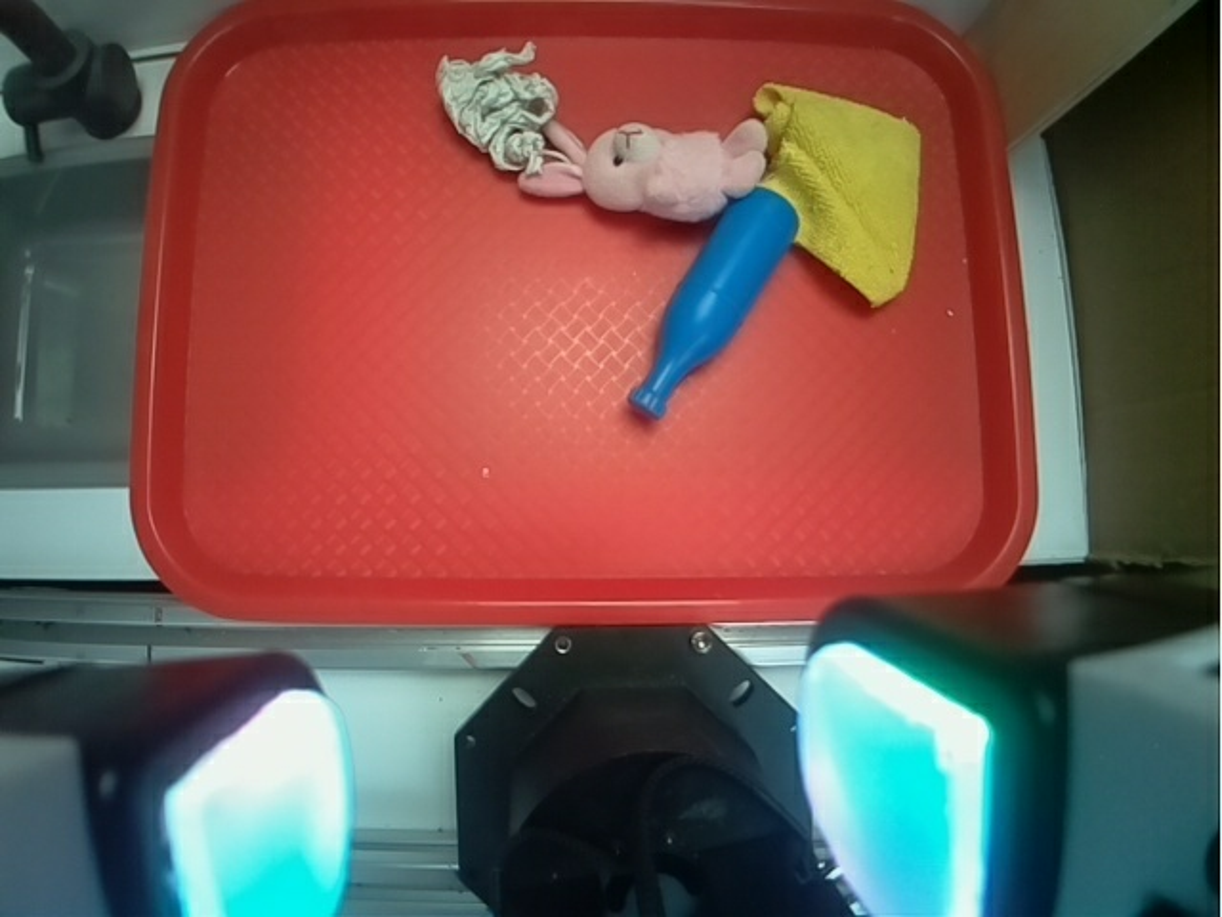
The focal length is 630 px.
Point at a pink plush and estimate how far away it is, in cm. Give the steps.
Location: (657, 169)
Opposite edges: (539, 174), (764, 170)
Size in the image = √((764 − 539)² + (174 − 170)²) = 225 px
Real size ≈ 9.7 cm
Depth = focal length × real size / size in the image = 630 × 9.7 / 225 = 27.2 cm
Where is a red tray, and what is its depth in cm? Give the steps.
Location: (380, 499)
Opposite edges: (140, 313), (1022, 313)
Size in the image = 1022 − 140 = 882 px
Real size ≈ 39.7 cm
Depth = focal length × real size / size in the image = 630 × 39.7 / 882 = 28.4 cm
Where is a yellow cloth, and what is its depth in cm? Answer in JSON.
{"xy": [848, 180], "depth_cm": 26.8}
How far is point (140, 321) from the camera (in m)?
0.265
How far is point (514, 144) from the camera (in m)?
0.272
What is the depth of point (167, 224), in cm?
27.0
